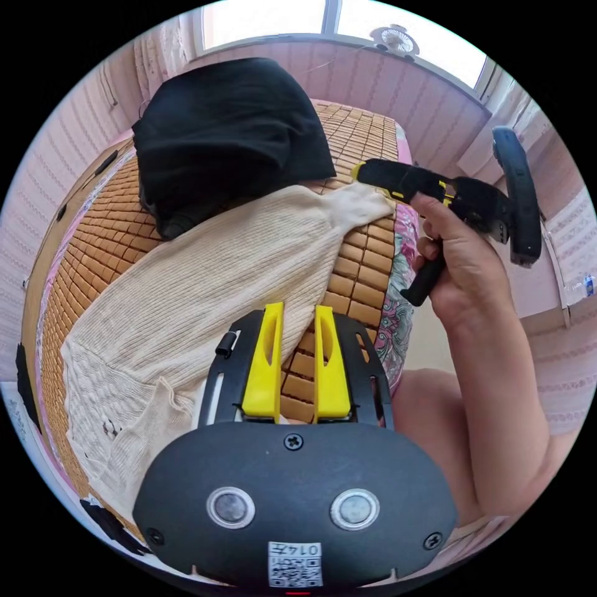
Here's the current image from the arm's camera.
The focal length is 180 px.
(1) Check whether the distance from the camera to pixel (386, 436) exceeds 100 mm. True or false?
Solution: False.
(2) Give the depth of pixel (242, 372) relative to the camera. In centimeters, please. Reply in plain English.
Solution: The distance between the lens and pixel (242, 372) is 7.3 cm.
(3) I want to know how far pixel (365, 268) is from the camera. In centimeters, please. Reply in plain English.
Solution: In this image, the depth of pixel (365, 268) is roughly 20.6 cm.
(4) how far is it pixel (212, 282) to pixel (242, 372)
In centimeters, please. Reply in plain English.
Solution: As the crow flies, pixel (212, 282) to pixel (242, 372) is 14.3 cm.
